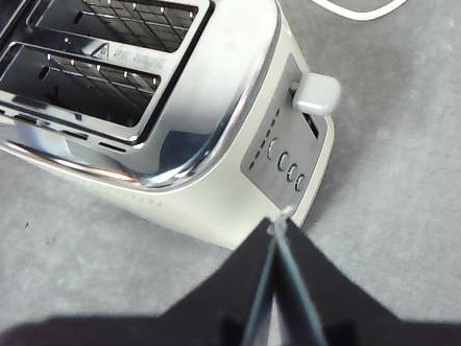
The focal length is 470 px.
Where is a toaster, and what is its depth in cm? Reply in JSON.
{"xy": [154, 83], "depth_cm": 30.0}
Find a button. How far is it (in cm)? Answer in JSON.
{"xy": [285, 158], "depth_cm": 32.4}
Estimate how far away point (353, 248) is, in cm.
38.8
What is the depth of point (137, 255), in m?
0.45
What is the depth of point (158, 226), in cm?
45.4
